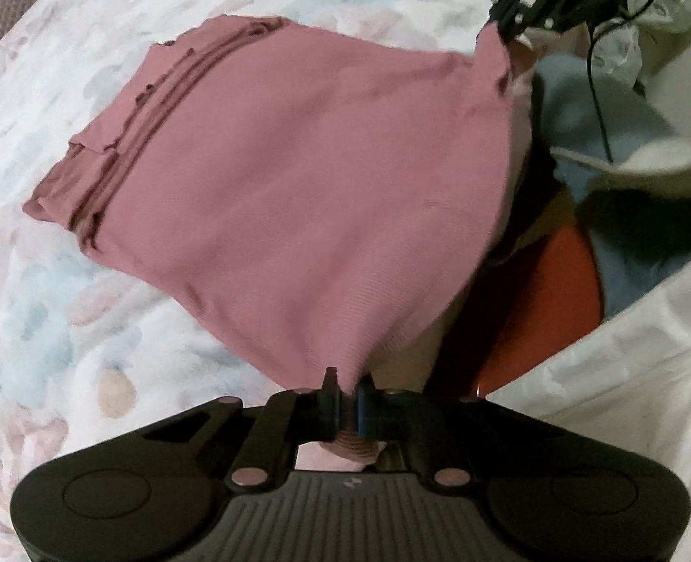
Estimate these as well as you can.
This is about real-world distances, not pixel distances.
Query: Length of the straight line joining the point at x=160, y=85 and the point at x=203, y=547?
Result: 42.1 centimetres
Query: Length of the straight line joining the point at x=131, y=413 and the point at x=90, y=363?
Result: 5.6 centimetres
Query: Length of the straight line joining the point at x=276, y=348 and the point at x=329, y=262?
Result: 6.0 centimetres
